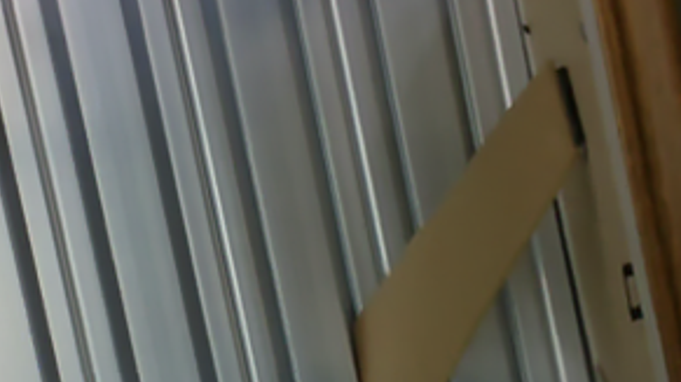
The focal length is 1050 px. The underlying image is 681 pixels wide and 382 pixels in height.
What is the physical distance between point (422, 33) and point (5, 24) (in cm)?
21.2

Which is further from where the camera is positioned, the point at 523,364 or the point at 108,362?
the point at 523,364

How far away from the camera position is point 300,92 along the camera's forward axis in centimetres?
54.7

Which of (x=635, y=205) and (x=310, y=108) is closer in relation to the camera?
(x=635, y=205)

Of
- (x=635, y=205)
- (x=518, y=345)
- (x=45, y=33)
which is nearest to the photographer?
(x=635, y=205)

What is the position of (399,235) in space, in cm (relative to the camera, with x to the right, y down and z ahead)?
(3.0, 2.3, 55.4)

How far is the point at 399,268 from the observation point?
497 millimetres

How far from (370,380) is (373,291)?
47 millimetres

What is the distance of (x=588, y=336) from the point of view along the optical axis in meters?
0.56

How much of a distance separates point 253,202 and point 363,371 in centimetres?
10.4

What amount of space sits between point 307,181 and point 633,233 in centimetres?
32.0

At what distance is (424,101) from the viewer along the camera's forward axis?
55.8cm

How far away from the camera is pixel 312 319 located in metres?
0.55

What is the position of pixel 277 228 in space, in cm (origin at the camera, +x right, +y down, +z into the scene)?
(-3.2, 1.9, 54.4)

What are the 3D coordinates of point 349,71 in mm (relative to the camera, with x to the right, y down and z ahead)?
(4, -61, 552)

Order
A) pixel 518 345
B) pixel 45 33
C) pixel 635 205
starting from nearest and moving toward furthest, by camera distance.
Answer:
1. pixel 635 205
2. pixel 45 33
3. pixel 518 345

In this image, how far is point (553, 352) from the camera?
1.855 feet

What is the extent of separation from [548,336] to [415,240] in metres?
0.13

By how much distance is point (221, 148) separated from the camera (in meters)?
0.54

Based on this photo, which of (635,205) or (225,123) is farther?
(225,123)

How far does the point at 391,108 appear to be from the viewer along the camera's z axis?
0.56 m

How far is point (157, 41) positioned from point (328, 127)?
0.10 metres

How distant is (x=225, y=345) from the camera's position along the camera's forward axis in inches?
21.19
